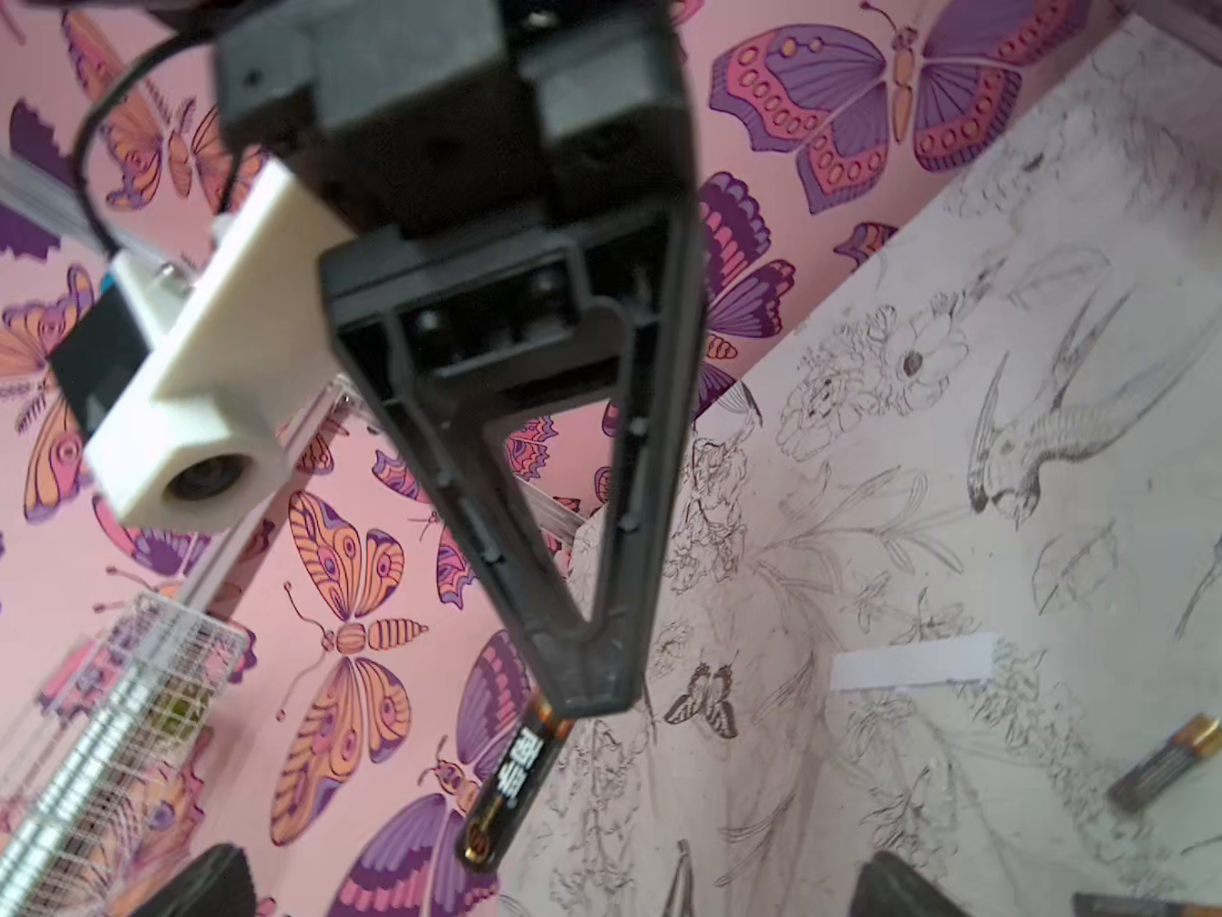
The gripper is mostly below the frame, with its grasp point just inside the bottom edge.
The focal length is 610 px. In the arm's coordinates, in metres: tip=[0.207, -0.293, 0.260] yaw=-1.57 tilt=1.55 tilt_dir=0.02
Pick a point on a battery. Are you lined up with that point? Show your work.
Battery: pixel (514, 787)
Where the gripper would land if lowered straight down: below the picture
Offset right in the picture ≈ -0.006 m
Offset up in the picture ≈ 0.019 m
Picture right, in the arm's axes = (cos(yaw), sin(yaw)) = (cos(-1.57), sin(-1.57)) = (0.001, -1.000)
Picture up, in the arm's axes = (-sin(yaw), cos(yaw)) = (1.000, 0.001)
Move = offset right × picture right + offset up × picture up = -0.006 × (0.001, -1.000) + 0.019 × (1.000, 0.001) = (0.019, 0.006) m
New position = tip + move = (0.207, -0.293) + (0.019, 0.006) = (0.226, -0.287) m
Distance to move = √(0.019² + 0.006²) = 0.01992 m
Lined up (within 0.02 m)? 0.01992 < 0.02, so yes
